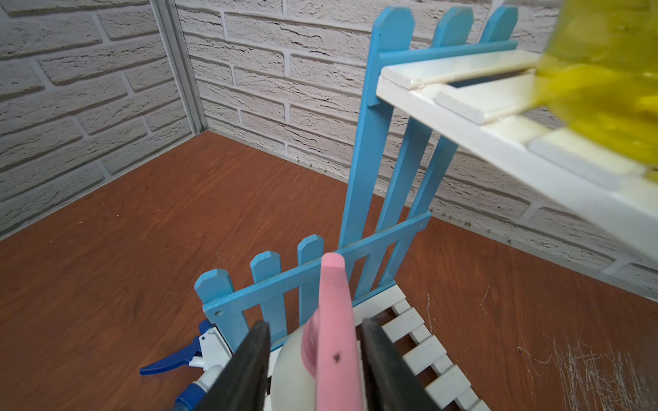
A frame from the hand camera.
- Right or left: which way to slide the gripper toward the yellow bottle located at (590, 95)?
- Right for the yellow bottle located at (590, 95).
